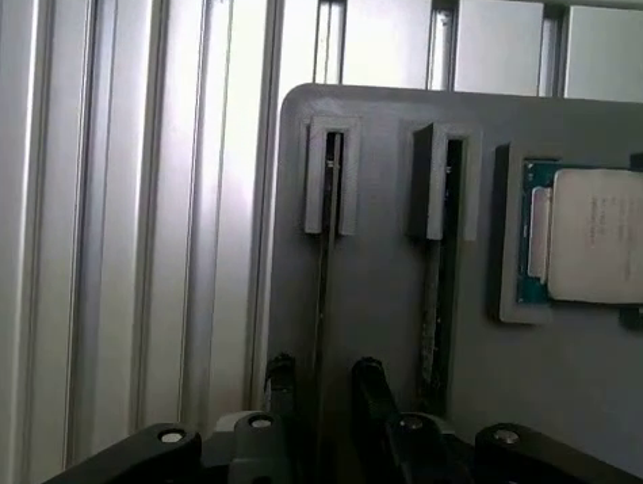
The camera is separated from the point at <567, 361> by 0.189 metres.
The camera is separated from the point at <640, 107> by 0.187 metres.
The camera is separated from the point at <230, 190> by 0.185 metres.
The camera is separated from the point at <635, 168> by 0.178 metres.
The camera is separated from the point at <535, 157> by 0.175 metres.
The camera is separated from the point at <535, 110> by 0.183 metres.
